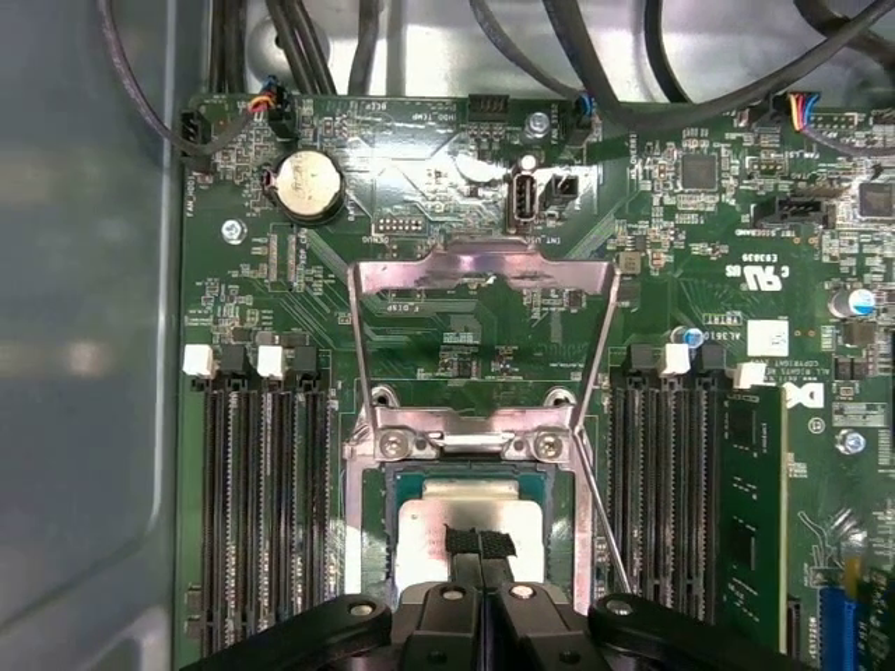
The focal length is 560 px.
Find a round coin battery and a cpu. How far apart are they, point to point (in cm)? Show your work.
Round coin battery: pixel (309, 183), depth ≈ 16.8 cm
Cpu: pixel (431, 515), depth ≈ 16.5 cm
Difference across the image ≈ 10.6 cm
Depth difference = 16.8 − 16.5 = 0.3 cm
Straight-line distance = √(difference across the image² + depth difference²) = √(10.6² + 0.3²) = 10.6 cm
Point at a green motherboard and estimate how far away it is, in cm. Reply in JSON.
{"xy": [421, 210], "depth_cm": 17.5}
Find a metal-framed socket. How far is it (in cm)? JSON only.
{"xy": [368, 520], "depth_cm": 17.1}
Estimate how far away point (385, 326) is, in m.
0.174
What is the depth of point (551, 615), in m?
0.101
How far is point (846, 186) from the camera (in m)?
0.178
